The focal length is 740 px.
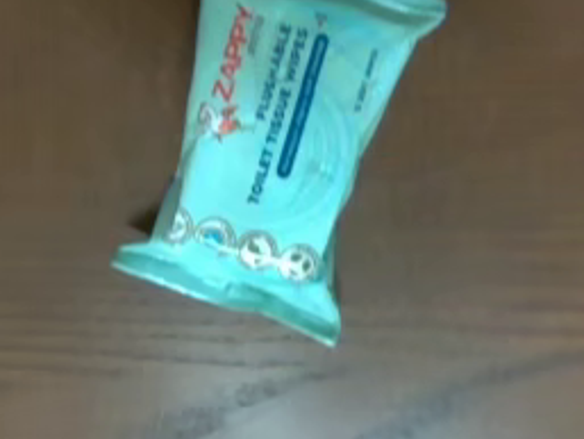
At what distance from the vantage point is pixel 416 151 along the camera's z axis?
28.5cm

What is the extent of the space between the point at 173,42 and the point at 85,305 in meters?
0.109

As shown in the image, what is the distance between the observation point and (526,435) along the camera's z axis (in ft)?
0.969

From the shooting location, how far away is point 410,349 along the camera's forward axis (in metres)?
0.292

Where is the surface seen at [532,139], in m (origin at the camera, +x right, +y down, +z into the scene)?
(0.088, -0.029, 0.285)

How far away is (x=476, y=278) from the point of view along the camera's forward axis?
289 mm

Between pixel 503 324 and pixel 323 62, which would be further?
pixel 503 324

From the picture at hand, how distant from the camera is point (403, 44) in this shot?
10.14 inches

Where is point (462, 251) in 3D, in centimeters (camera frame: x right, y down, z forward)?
(6.4, 1.3, 28.9)

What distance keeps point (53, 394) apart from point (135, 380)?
0.116 ft

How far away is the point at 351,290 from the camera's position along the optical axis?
0.952ft

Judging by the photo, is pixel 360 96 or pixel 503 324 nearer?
pixel 360 96

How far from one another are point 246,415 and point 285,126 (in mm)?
119

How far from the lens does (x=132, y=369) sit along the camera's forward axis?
294 mm

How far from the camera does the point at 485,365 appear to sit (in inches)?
11.52

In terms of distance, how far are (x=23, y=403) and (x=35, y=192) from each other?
0.089 metres

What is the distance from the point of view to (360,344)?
292mm

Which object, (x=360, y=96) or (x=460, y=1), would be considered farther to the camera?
(x=460, y=1)

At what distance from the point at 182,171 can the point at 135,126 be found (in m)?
0.040

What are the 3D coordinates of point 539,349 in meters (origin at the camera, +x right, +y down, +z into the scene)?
(0.095, 0.050, 0.292)

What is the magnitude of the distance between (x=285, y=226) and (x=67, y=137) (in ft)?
0.317
